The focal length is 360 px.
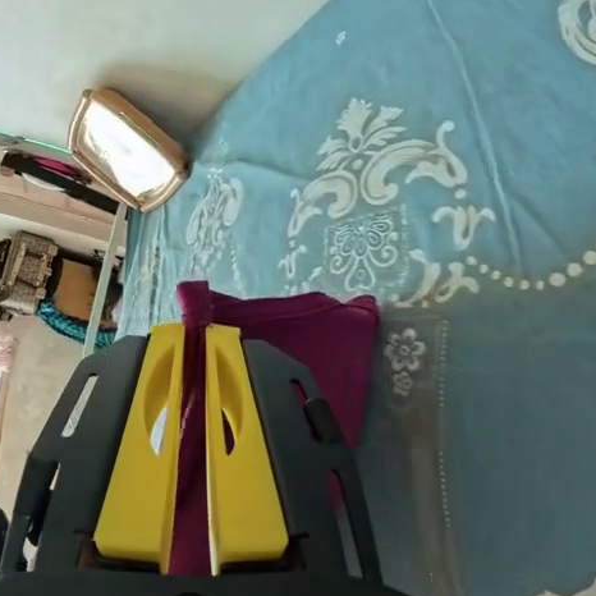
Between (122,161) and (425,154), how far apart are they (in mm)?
1220

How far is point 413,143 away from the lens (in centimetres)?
45.3

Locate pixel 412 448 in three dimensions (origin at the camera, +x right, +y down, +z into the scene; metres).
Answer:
(0.123, 0.145, 0.343)

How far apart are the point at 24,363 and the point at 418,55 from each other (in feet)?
13.965

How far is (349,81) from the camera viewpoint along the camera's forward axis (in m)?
0.576

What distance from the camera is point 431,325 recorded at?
1.241 ft

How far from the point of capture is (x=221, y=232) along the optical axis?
2.764 ft

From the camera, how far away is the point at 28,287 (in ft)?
7.917

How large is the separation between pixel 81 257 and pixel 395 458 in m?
3.478

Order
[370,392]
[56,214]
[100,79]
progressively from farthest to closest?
1. [56,214]
2. [100,79]
3. [370,392]

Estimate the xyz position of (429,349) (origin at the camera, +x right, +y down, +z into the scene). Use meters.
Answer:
(0.139, 0.050, 0.371)

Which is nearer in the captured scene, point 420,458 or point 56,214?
point 420,458

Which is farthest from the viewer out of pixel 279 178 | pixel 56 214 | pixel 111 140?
pixel 56 214

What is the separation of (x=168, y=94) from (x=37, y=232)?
91.71 inches

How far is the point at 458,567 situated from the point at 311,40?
908 millimetres

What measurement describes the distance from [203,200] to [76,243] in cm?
240.2

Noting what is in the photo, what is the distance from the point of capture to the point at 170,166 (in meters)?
1.123

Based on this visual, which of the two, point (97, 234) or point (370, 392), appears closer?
point (370, 392)

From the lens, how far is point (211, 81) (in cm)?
96.6

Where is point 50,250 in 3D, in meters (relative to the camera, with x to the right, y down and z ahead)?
(-2.092, -0.472, 2.574)

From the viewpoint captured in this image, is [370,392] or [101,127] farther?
[101,127]

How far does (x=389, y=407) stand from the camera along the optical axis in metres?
0.381

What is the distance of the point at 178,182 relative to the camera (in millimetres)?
1160
